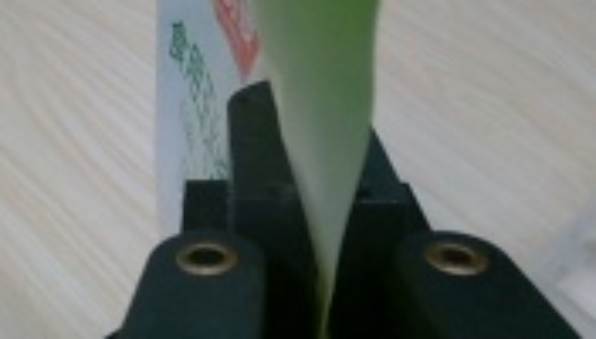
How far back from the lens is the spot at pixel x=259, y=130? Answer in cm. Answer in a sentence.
It's roughly 9.4 centimetres from the lens.

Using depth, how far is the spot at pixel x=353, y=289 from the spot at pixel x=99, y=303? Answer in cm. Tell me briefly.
Approximately 29.1 centimetres.

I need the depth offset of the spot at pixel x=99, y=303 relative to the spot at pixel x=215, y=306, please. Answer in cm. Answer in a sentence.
I'd say 28.4 centimetres.

